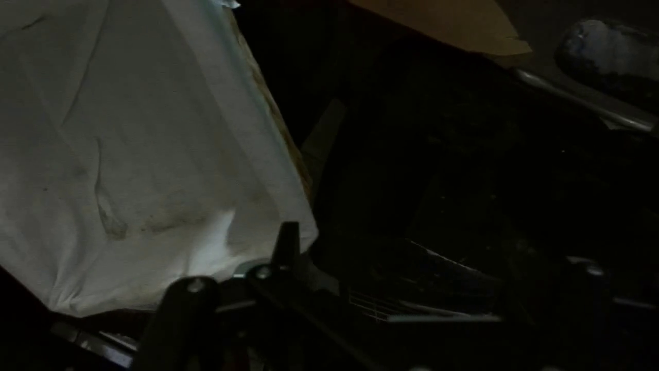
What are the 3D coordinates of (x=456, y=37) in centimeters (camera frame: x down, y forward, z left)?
(-24.4, 61.5, -20.4)

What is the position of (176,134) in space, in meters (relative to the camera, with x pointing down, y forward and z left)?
(-0.053, 0.380, 0.156)

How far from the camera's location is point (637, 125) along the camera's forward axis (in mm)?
700

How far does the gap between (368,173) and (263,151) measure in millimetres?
527

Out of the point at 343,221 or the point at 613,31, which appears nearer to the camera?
the point at 613,31

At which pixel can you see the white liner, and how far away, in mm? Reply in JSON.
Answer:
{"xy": [154, 128], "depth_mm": 377}

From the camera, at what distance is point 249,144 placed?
0.270 m

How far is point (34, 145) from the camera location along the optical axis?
1.171 ft

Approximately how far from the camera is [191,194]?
16.04 inches

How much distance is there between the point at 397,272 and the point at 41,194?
2.324 feet

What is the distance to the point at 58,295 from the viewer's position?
35.9 cm

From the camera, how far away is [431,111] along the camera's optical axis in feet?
2.339

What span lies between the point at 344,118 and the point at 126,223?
48.1cm

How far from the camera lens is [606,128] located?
0.713 m

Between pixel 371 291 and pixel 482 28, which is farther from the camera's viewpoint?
pixel 371 291

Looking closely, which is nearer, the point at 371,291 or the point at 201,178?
the point at 201,178

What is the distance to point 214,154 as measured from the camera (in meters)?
0.387

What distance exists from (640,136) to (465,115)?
328 mm
